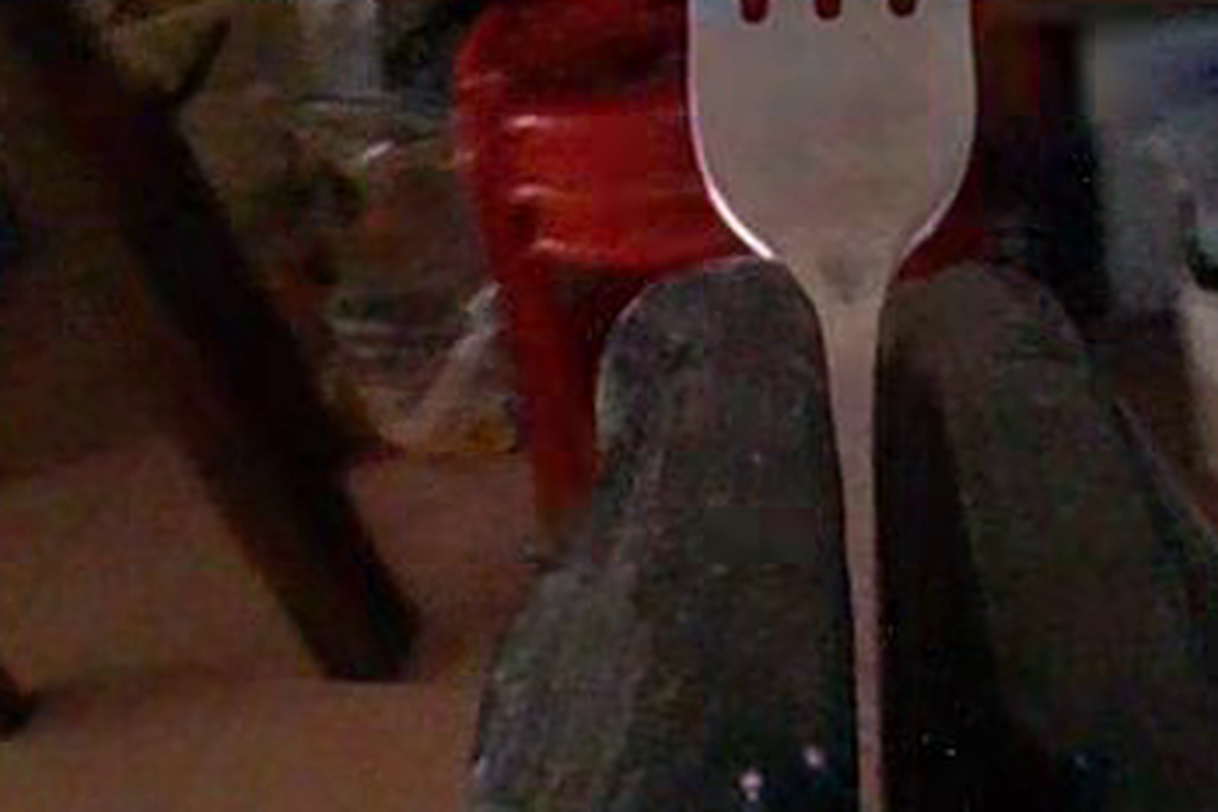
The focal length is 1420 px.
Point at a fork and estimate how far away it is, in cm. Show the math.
Pixel: (831, 124)
Edges: (719, 206), (946, 206)
Apparent span = 946 - 719 = 227 px
Actual span ≈ 1.7 cm
Distance from the camera = focal length · actual span / apparent span = 1420 · 1.7 / 227 = 10.6 cm
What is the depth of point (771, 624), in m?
0.062
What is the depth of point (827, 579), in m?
0.065
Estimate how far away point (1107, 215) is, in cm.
118.1
